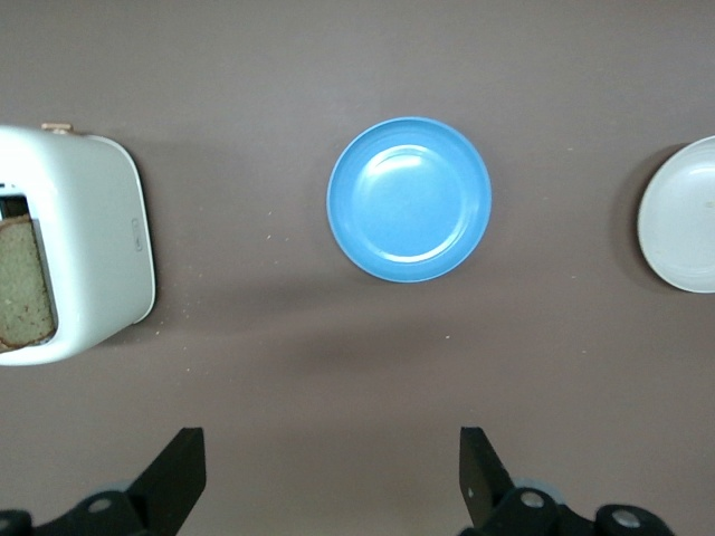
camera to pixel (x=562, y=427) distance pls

about 61 centimetres

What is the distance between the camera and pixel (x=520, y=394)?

about 60 centimetres

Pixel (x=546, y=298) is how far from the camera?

about 58 centimetres

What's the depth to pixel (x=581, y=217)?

about 56 centimetres

